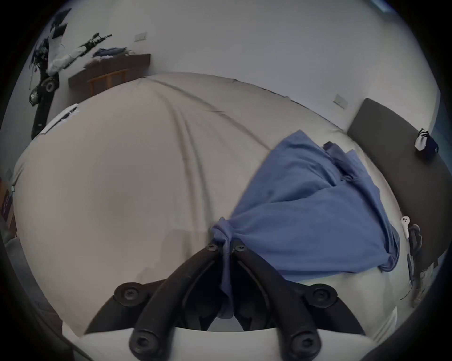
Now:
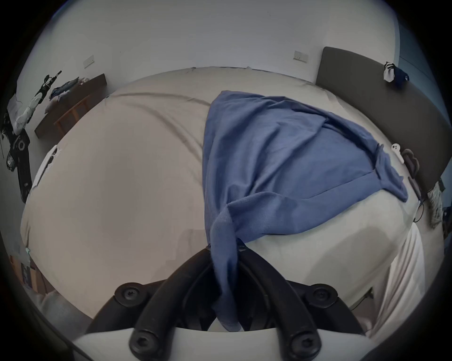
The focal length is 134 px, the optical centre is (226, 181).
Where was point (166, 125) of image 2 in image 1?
[177, 131]
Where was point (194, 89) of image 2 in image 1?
[225, 101]
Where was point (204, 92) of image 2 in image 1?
[234, 108]
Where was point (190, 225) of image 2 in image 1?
[148, 264]
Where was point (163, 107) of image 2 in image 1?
[185, 109]
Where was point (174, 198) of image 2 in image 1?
[144, 224]
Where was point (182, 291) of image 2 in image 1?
on the gripper
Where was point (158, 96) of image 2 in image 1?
[187, 96]
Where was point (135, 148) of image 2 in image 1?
[135, 145]
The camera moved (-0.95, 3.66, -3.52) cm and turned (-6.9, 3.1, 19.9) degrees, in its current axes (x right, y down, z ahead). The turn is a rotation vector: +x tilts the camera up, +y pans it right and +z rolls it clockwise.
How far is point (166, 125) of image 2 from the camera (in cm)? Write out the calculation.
In image 1: (177, 131)
Lens distortion: too large to triangulate
Estimated depth ≈ 25.1 cm
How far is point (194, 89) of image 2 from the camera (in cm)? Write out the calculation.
In image 1: (225, 101)
Lens distortion: too large to triangulate
Estimated depth ≈ 42.3 cm
